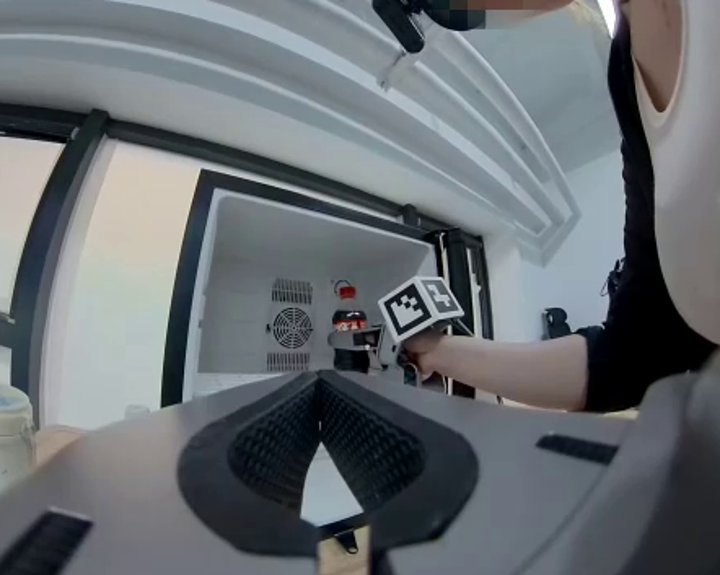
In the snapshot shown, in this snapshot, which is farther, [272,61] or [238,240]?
[272,61]

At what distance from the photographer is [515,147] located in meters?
1.293

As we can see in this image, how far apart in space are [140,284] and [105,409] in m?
0.453

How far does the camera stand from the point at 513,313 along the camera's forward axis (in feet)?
6.033

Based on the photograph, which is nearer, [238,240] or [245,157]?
[238,240]

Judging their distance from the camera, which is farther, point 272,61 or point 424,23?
point 272,61

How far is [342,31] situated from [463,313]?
0.945m

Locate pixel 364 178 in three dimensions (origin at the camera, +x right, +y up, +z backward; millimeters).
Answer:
(35, 558, -1191)

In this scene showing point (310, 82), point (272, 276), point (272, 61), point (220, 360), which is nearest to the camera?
point (220, 360)

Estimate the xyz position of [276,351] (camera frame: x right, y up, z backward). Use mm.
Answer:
(-156, -126, -454)

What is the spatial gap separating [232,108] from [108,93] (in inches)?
19.99

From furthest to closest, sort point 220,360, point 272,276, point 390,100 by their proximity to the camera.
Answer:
point 390,100, point 272,276, point 220,360

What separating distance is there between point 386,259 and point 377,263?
0.026 m

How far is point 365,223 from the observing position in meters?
0.361

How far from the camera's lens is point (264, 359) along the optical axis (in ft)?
1.443

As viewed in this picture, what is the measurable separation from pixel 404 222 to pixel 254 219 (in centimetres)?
128.8

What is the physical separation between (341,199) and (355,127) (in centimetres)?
39.7

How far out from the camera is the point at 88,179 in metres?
0.518

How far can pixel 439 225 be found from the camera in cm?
170.6

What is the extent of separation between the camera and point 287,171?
103.6 cm

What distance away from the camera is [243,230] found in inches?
12.70

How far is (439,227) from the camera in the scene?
5.573 feet

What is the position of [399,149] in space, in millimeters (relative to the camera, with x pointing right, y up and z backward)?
(227, 695, -1141)
